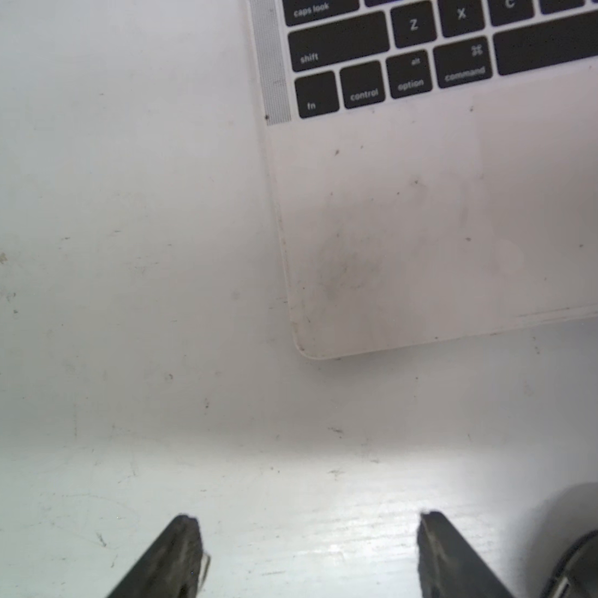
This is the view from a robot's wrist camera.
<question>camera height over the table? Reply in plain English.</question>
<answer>It's 15.6 centimetres up.</answer>
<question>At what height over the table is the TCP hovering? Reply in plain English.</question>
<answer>The drop is 6.1 centimetres.</answer>
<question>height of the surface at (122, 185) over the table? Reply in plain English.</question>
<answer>It's 0.0 centimetres up.</answer>
